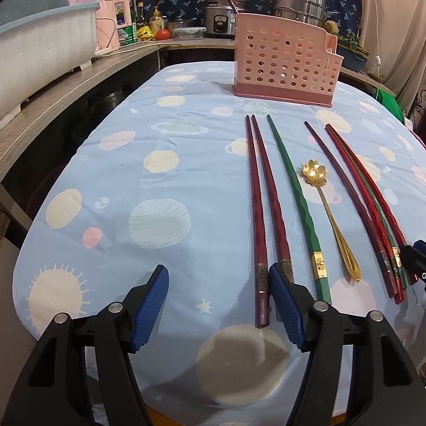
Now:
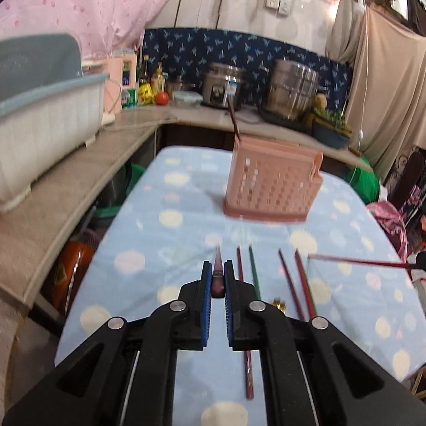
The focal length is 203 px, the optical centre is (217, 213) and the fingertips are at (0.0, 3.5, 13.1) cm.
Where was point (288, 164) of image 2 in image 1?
[299, 32]
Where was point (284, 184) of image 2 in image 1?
[298, 56]
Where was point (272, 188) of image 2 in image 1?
[286, 59]
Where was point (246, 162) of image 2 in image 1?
[249, 30]
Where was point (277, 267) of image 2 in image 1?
[305, 135]
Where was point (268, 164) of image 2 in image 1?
[275, 31]
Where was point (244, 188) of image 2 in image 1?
[252, 60]
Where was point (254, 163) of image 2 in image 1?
[259, 30]
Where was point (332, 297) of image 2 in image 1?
[381, 176]
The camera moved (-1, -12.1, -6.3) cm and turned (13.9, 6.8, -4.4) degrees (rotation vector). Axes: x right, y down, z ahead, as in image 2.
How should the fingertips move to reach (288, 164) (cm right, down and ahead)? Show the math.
In image 1: (299, 32)
Lens distortion: too large to triangulate
Estimated depth ≈ 32.3 cm
Right of the camera ≈ 12.1 cm
Down from the camera ≈ -8.2 cm
Offset = (right, down, depth) − fingertips = (12.1, -8.2, 32.3) − (0.0, 3.5, 13.1) = (12.1, -11.7, 19.2) cm
Between the fingers? no
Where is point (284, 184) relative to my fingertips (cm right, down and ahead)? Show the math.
In image 1: (298, 56)
Lens distortion: too large to triangulate
Estimated depth ≈ 35.1 cm
Right of the camera ≈ 12.0 cm
Down from the camera ≈ -5.1 cm
Offset = (right, down, depth) − fingertips = (12.0, -5.1, 35.1) − (0.0, 3.5, 13.1) = (12.0, -8.6, 22.0) cm
Between the fingers? no
